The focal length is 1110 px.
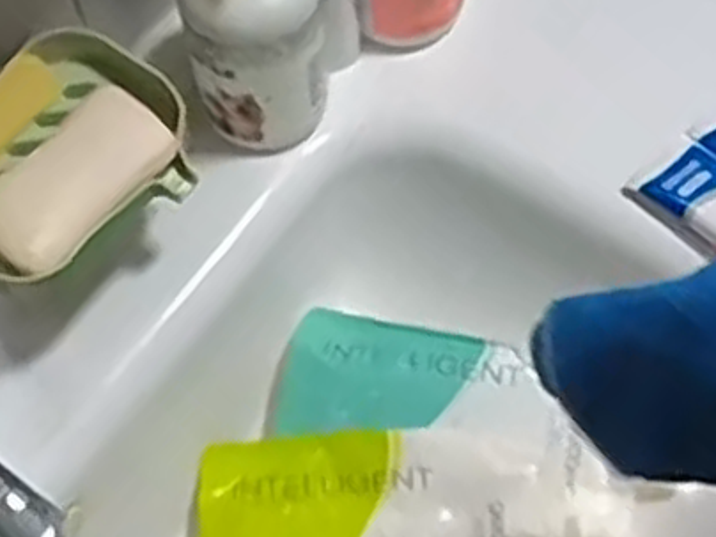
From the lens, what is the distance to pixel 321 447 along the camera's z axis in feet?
2.24

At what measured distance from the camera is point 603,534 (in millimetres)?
641

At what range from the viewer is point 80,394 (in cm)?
64.3

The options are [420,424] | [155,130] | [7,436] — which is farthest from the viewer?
[420,424]

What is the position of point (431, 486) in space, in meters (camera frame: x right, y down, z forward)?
(0.044, 0.130, 0.667)

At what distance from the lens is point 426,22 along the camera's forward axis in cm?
64.3

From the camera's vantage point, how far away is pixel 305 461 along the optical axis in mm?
680

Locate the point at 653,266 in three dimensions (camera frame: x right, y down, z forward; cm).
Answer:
(16.9, -0.1, 63.5)

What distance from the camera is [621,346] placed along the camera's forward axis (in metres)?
0.36

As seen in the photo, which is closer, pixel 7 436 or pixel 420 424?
pixel 7 436

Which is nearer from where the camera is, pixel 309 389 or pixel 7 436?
pixel 7 436

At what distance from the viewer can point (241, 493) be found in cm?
66.4

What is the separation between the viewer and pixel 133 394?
66.5cm

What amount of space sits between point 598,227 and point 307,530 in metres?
0.25

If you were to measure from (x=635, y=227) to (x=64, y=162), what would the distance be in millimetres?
317

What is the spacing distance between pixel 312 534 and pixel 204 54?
285 mm

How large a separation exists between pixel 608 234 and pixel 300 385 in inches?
8.29

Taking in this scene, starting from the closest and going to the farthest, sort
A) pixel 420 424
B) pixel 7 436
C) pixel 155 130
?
pixel 155 130, pixel 7 436, pixel 420 424

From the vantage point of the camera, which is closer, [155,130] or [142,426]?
[155,130]

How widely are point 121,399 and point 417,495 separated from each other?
184 mm

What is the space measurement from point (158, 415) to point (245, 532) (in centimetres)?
8.7

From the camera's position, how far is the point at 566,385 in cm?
38.9

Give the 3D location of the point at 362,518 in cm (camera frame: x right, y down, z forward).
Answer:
(0.3, 14.9, 66.8)
